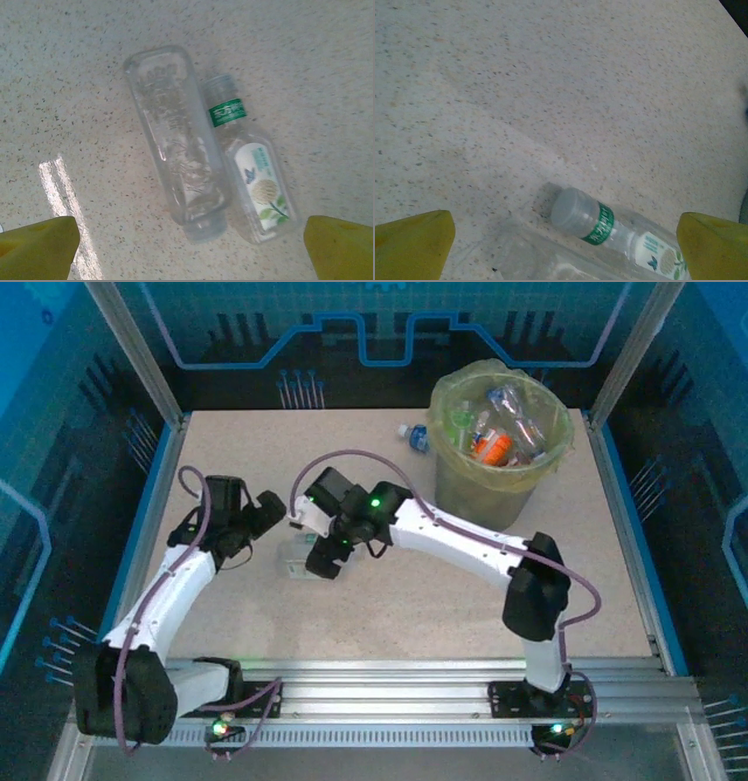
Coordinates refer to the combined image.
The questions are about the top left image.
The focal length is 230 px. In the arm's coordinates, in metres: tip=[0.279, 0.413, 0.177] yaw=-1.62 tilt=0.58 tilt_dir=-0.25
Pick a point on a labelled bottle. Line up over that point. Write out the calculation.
Labelled bottle: at (254, 175)
Going straight down, the gripper lands at: (171, 189)
Error right in the picture ≈ 0.071 m
Error up in the picture ≈ 0.018 m
Picture right, in the arm's axes = (cos(yaw), sin(yaw)) = (cos(-1.62), sin(-1.62)) = (-0.049, -0.999)
Picture up, in the arm's axes = (-sin(yaw), cos(yaw)) = (0.999, -0.049)
Move = error right × picture right + error up × picture up = 0.071 × (-0.049, -0.999) + 0.018 × (0.999, -0.049) = (0.015, -0.072) m
Goal = tip + move = (0.279, 0.413) + (0.015, -0.072) = (0.294, 0.341) m
Length of the move = √(0.015² + (-0.072)²) = 0.074 m
Lined up to begin with (within 0.02 m)? 0.074 ≥ 0.02, so no
